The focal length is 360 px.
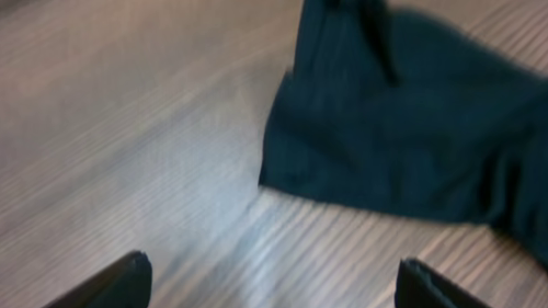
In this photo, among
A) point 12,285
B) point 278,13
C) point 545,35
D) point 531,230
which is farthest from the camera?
point 545,35

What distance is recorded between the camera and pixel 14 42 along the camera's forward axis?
0.968 ft

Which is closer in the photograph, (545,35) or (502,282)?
(502,282)

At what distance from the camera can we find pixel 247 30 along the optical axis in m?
0.334

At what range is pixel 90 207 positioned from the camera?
0.864 feet

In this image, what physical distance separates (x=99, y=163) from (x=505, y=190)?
32.6cm

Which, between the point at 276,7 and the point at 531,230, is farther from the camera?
the point at 276,7

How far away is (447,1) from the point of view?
1.269ft

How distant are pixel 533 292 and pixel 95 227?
0.353 meters

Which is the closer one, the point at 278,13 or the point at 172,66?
the point at 172,66

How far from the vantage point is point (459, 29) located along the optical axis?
37.6 cm

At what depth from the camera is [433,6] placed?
1.251 ft

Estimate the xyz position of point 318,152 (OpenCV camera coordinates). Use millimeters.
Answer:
(37, -1, 298)

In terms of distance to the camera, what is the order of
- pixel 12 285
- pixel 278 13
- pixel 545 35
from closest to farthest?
pixel 12 285
pixel 278 13
pixel 545 35

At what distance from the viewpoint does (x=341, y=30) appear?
342 mm

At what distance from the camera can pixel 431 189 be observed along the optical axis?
298 millimetres

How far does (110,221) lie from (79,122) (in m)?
0.085

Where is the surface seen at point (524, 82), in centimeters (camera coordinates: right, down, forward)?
(23.5, -6.7, 32.8)

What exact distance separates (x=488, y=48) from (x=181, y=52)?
0.317 meters

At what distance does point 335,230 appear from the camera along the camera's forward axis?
286 mm

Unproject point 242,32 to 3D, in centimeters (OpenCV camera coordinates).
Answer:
(-2.9, -11.5, 33.3)

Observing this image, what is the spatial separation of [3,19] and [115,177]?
174mm
